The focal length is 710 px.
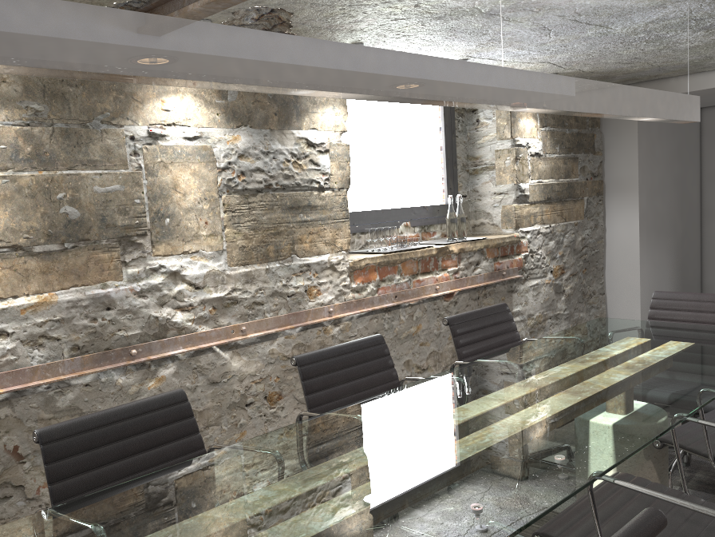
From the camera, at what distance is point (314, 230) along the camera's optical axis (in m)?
3.62

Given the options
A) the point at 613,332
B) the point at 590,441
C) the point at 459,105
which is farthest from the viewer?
the point at 613,332

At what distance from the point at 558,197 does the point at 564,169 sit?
244mm

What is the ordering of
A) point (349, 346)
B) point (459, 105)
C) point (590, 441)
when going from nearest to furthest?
point (590, 441) < point (459, 105) < point (349, 346)

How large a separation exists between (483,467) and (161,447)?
0.94m

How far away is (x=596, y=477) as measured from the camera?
65.1 inches

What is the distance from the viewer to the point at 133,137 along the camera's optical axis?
9.52 ft

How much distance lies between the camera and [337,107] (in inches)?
147

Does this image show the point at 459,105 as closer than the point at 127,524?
No

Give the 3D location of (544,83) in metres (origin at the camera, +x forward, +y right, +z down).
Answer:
(2.25, 0.59, -0.58)

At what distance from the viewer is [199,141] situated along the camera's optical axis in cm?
313

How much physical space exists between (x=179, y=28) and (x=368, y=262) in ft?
8.60

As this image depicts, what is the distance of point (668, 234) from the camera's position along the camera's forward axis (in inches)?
243

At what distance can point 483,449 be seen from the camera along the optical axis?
6.13 ft

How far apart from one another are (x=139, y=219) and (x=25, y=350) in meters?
0.68

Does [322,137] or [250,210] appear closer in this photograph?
[250,210]

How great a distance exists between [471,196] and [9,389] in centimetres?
353

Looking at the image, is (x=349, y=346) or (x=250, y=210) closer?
(x=349, y=346)

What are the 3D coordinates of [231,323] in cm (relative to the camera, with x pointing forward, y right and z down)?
(327, -59, 25)

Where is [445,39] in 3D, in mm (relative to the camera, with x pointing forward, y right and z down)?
(3589, 441, -1146)

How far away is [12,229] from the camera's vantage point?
2557 mm

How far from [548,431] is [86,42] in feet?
4.96

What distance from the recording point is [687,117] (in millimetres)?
3102
